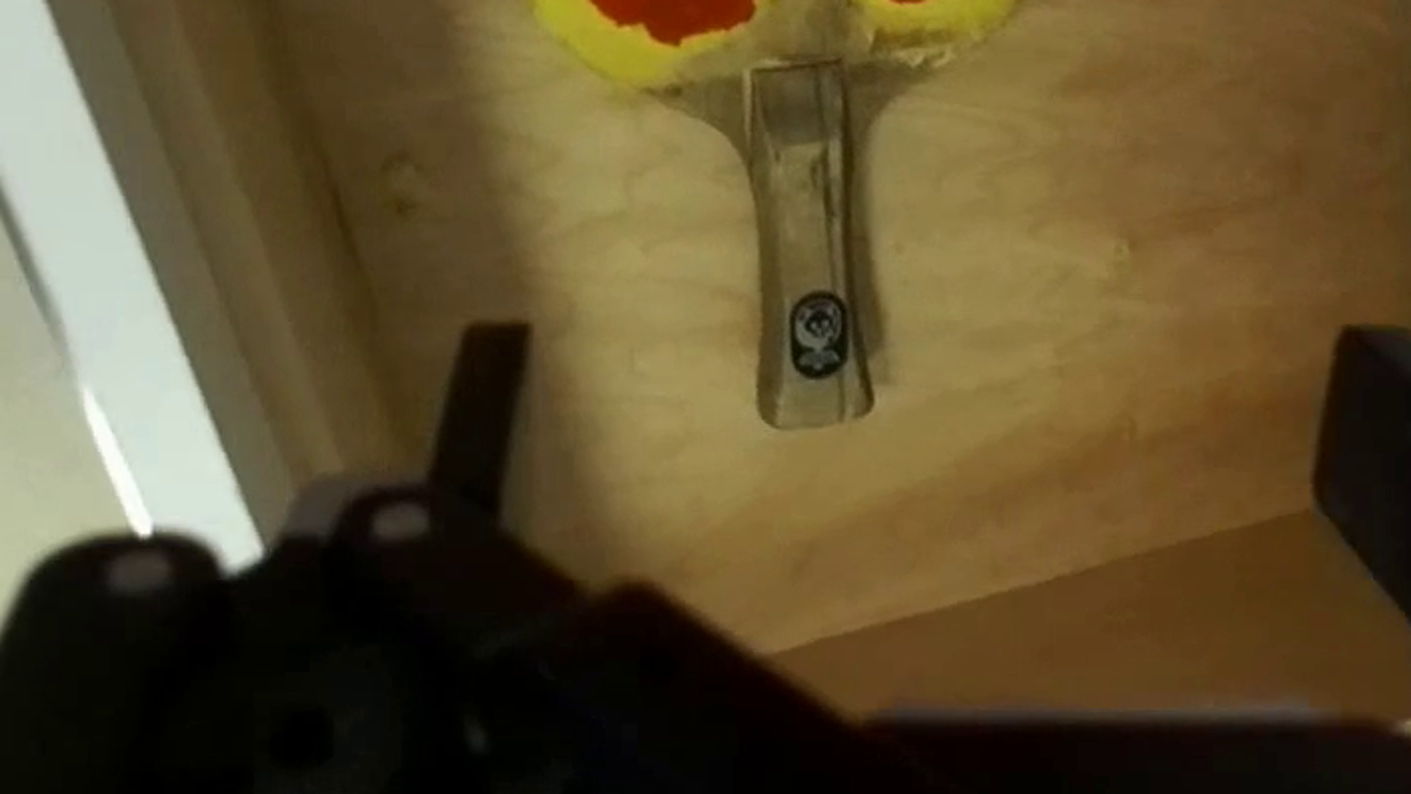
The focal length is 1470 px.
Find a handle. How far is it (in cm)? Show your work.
Position in the image: (792, 95)
Endpoints: (789, 67), (818, 425)
Span in pixels = sqrt((818 - 789)^2 + (425 - 67)^2) = 359 px
Physical span ≈ 9.9 cm
Distance from the camera = focal length * physical span / span in pixels = 1470 * 9.9 / 359 = 40.5 cm
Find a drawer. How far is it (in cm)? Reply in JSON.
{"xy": [1042, 539], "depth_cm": 44.8}
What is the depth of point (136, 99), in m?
0.253
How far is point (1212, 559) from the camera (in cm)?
43.5
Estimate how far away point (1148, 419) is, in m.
0.442
